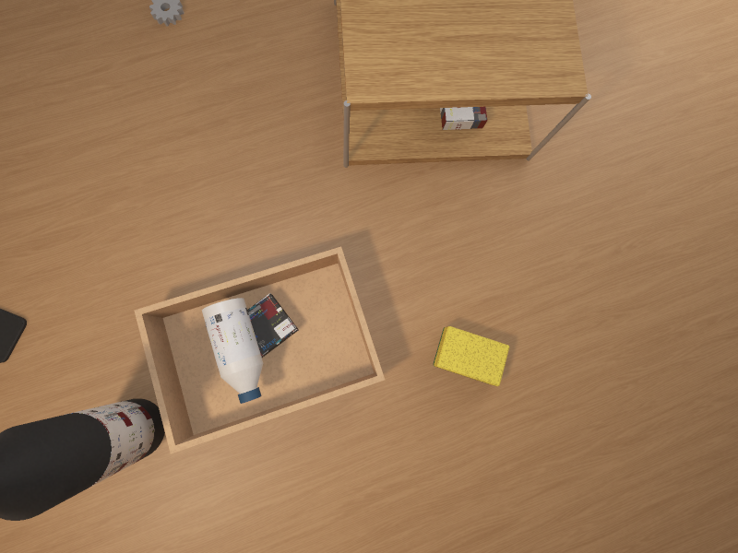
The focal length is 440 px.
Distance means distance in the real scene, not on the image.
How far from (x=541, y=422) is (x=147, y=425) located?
0.58 m

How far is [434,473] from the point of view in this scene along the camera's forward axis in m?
0.66

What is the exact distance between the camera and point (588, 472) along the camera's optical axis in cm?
67.8

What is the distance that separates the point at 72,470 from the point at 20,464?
4.8 cm

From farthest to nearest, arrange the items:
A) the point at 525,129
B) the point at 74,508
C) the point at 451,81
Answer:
the point at 525,129
the point at 74,508
the point at 451,81

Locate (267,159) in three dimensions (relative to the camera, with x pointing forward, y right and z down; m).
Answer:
(0.732, -0.170, -0.195)

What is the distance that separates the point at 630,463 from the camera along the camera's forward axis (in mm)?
684

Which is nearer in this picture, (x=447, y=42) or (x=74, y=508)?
(x=447, y=42)

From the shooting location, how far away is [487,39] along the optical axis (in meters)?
0.58

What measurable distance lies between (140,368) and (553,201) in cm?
72.0

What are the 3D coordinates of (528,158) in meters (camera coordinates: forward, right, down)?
(0.753, 0.273, -0.204)

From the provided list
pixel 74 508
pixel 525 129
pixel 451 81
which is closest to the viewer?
pixel 451 81

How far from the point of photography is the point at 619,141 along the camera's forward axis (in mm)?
775

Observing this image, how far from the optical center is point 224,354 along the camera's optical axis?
59.1 cm

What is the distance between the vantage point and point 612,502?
672 mm

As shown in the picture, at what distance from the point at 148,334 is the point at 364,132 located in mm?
456

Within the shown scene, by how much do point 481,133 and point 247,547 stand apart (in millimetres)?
742

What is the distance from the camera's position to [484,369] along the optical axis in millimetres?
661

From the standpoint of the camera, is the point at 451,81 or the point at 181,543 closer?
the point at 451,81

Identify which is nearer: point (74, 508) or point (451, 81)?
point (451, 81)

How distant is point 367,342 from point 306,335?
0.12 metres

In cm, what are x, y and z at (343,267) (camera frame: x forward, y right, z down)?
(63.3, -3.7, -1.3)

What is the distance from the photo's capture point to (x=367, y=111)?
738 millimetres
